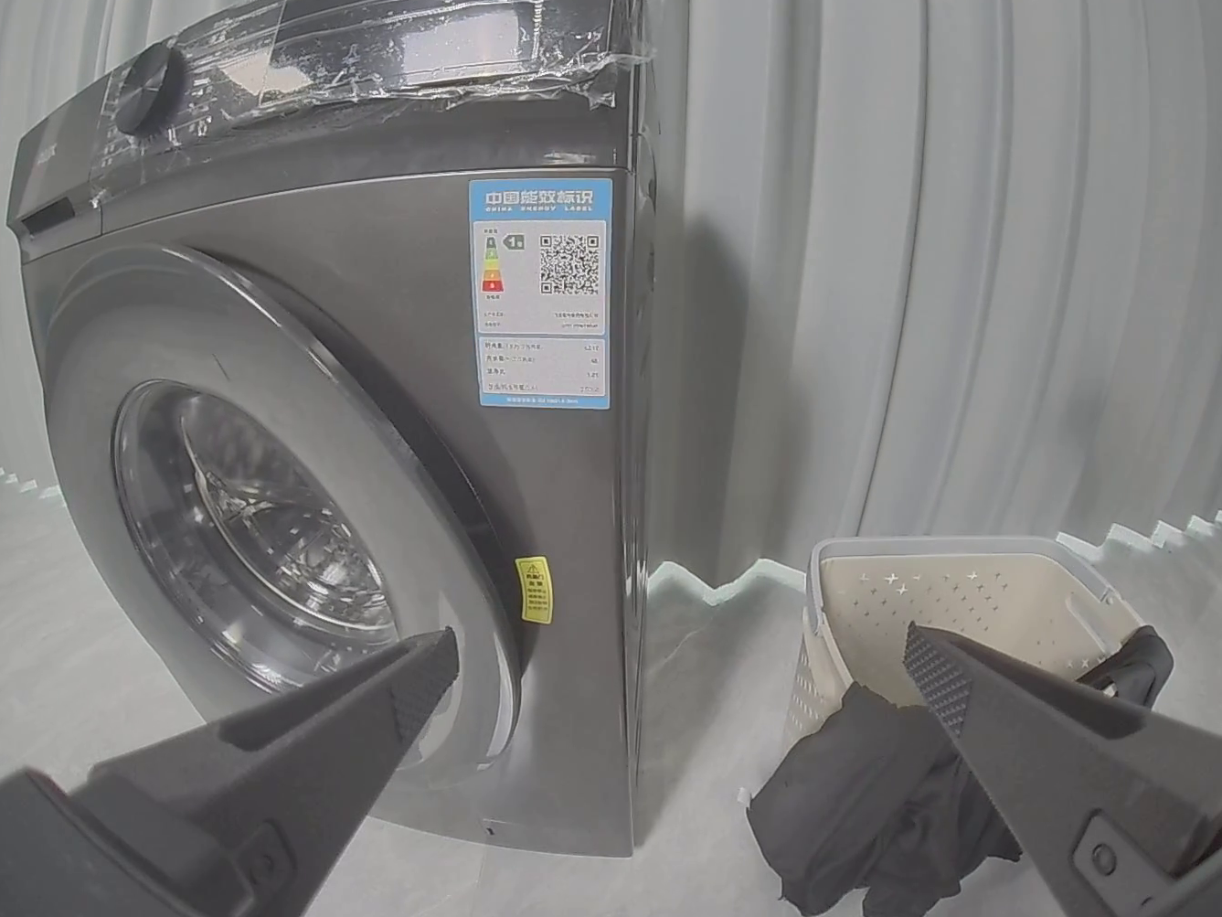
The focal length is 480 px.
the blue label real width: 67 millimetres
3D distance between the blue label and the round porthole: 450 millimetres
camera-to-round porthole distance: 383 millimetres
